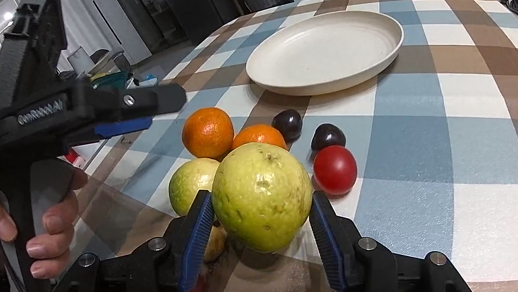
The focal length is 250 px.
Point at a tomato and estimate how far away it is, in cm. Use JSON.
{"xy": [335, 165], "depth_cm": 14.7}
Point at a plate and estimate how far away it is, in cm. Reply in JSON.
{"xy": [331, 52], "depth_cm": 29.2}
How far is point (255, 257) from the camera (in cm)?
14.9
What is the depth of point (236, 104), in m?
0.297
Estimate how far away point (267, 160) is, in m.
0.104
